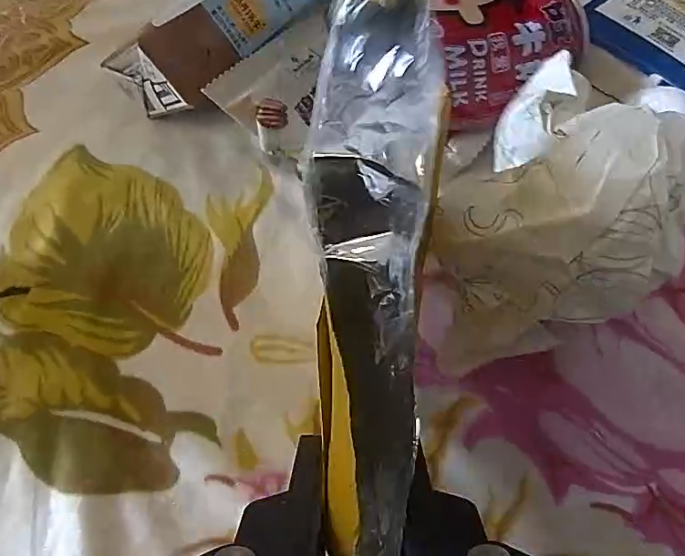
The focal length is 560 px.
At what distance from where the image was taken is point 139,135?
22.4 centimetres

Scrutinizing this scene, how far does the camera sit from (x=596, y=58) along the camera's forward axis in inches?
7.67

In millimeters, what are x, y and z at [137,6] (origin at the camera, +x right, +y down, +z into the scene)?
(-114, -152, 272)

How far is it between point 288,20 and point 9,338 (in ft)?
0.549

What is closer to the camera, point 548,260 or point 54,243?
point 548,260

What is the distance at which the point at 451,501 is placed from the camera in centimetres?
9.1

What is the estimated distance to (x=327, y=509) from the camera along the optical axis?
0.301ft

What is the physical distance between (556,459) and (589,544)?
27 millimetres

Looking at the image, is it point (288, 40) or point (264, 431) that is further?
point (288, 40)

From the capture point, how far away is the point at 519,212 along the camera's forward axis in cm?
12.7

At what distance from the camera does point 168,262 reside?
0.634ft

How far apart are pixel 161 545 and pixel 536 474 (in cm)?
11.2

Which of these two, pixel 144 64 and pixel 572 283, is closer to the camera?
pixel 572 283

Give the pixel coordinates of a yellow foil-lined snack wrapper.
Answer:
(371,252)

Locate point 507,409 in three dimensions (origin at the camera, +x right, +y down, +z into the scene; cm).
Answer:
(4.8, 3.8, 15.5)

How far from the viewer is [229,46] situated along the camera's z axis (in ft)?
0.650

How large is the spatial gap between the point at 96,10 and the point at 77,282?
0.599 feet

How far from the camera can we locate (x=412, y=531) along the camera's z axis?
0.084 m
